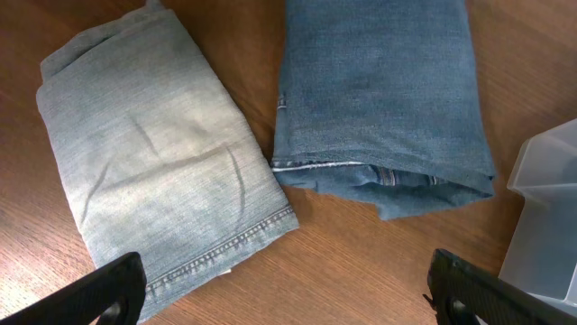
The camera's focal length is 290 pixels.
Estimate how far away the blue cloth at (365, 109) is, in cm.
26.3
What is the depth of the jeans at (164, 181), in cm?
24.9
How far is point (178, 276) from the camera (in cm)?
23.4
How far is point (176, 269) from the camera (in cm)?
23.5
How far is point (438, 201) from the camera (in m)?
0.275
